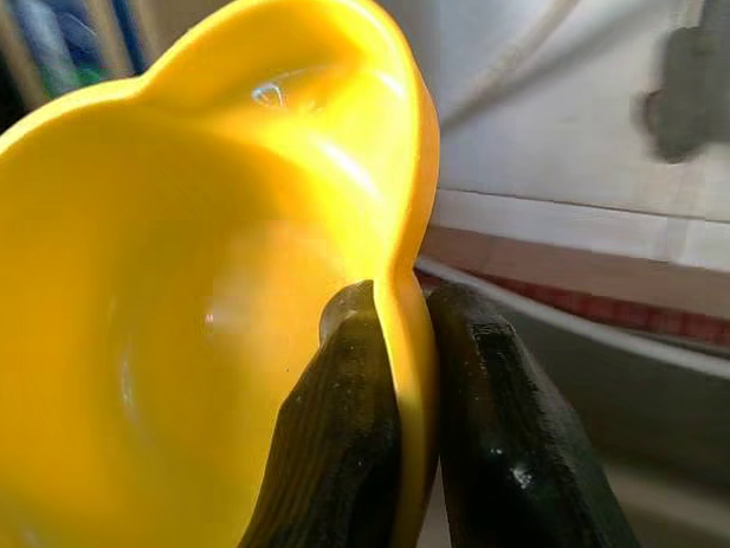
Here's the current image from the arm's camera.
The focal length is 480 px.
[request] closer one? the point at x=348, y=15 / the point at x=311, y=88
[reply] point at x=348, y=15
[request] How far does the point at x=482, y=62 lie from the point of view of this shot (metres)? Just the number.
[reply] 0.340
[request] Tell me how much more distant the point at x=619, y=153 is than the point at x=412, y=432. (Unit: metres) Just the number.
[reply] 0.275
[request] What's the distance to the point at x=402, y=322 from the camera position (metres)? Just the number.
[reply] 0.066
[request] Compute the depth of the point at x=595, y=65 in camera coordinates. (Unit: metres) Just the number.
[reply] 0.314
[request] Give me the direct distance from the point at x=412, y=432 to the point at x=482, y=62. (Unit: metres) Just the number.
[reply] 0.338
